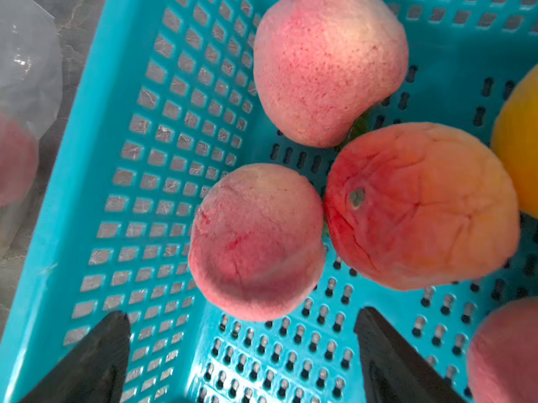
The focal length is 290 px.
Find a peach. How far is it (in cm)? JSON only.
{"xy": [257, 242], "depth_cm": 11.5}
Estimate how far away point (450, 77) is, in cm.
15.9
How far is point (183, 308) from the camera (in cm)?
17.6
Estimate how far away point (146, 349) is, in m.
0.158
